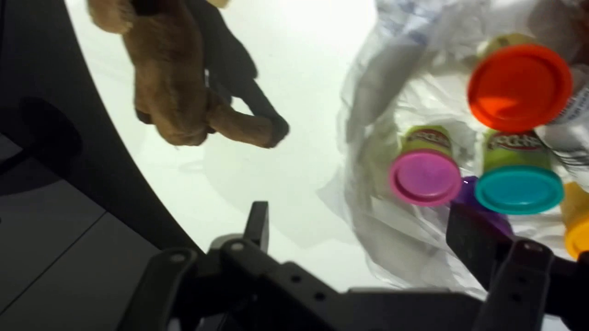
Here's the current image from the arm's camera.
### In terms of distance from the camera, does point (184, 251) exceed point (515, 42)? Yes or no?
No

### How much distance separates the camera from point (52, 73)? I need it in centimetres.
147.8

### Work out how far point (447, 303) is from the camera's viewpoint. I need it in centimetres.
9.1

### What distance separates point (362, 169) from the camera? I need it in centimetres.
25.1

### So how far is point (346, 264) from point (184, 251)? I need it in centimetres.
35.8

